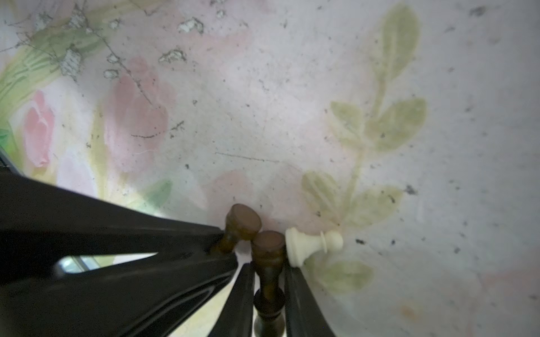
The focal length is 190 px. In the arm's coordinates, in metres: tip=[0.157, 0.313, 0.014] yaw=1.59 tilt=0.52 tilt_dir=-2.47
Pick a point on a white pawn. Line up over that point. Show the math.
White pawn: pixel (302, 243)
Going straight down, the gripper lands at: (268, 272)
Error right in the image ~ 0.017 m
Error up in the image ~ 0.018 m
Image right, in the arm's axes = (cos(yaw), sin(yaw)) = (cos(1.59), sin(1.59)) = (-0.019, 1.000)
Image up, in the arm's axes = (-sin(yaw), cos(yaw)) = (-1.000, -0.019)
Move = error right * image right + error up * image up = 0.017 * (-0.019, 1.000) + 0.018 * (-1.000, -0.019) = (-0.018, 0.017) m
New position = tip + move = (0.157, 0.313) + (-0.018, 0.017) = (0.139, 0.330) m
Length of the move = sqrt((-0.018)**2 + 0.017**2) = 0.025 m
Lined up to begin with (within 0.02 m)? 0.025 >= 0.02, so no
